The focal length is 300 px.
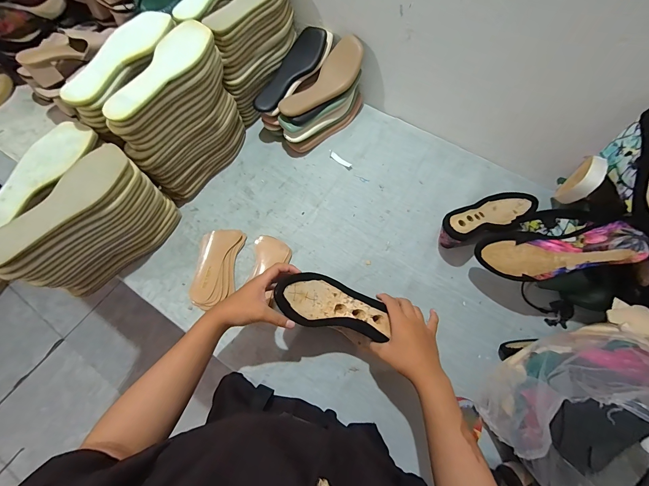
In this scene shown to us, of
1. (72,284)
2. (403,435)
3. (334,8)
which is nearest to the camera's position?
(403,435)

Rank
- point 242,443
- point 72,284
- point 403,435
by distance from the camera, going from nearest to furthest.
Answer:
point 242,443 → point 403,435 → point 72,284

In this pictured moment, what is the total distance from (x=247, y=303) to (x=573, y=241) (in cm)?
51.1

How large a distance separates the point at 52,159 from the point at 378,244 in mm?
596

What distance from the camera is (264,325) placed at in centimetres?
56.6

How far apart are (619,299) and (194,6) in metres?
0.931

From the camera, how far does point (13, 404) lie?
1.206 meters

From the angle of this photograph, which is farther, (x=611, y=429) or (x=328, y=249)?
(x=328, y=249)

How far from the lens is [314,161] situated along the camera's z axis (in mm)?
725

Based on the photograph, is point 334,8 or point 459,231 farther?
point 334,8

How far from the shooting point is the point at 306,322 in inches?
18.72

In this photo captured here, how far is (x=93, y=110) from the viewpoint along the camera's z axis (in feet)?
1.603

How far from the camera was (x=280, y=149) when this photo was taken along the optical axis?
74.3cm

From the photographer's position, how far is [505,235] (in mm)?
513

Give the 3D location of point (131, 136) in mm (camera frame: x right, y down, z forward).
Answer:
(-328, -181, 514)

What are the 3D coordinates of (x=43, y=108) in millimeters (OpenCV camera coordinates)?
(-745, -356, 801)

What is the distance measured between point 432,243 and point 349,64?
43.4 cm

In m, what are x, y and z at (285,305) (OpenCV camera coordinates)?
(-0.059, 0.095, 0.459)

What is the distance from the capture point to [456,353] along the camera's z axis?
21.86 inches

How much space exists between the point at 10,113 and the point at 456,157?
44.06 inches

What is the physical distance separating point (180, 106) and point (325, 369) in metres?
0.544

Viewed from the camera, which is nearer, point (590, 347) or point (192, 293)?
point (590, 347)

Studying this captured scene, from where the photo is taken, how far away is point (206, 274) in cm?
60.7
